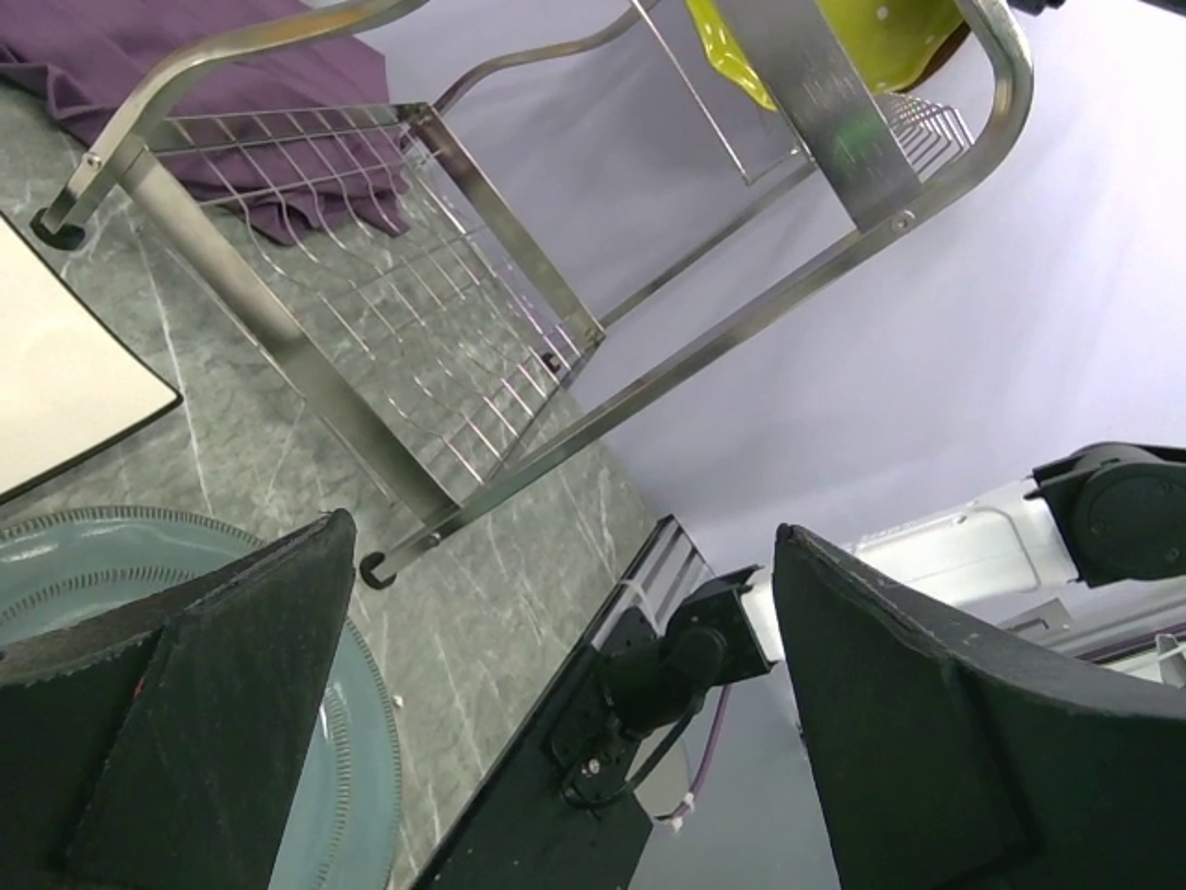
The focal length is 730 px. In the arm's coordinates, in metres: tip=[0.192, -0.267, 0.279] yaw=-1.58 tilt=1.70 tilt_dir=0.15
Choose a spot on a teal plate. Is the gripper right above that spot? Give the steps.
Teal plate: pixel (76, 564)
Spot straight below the gripper: (24, 868)
Offset right in the image ≈ -0.051 m, ignoring height (the point only appears right of the landing spot because of the viewpoint)
Offset up in the image ≈ 0.090 m
Image right, in the arm's axes = (cos(yaw), sin(yaw)) = (cos(-1.58), sin(-1.58)) = (-0.009, -1.000)
Image up, in the arm's axes = (-sin(yaw), cos(yaw)) = (1.000, -0.009)
Move = offset right × image right + offset up × image up = -0.051 × (-0.009, -1.000) + 0.090 × (1.000, -0.009) = (0.090, 0.050) m
Goal = tip + move = (0.192, -0.267) + (0.090, 0.050) = (0.282, -0.217) m
Length of the move = √(0.090² + 0.050²) = 0.103 m
Lined up (within 0.02 m)? 0.103 ≥ 0.02, so no
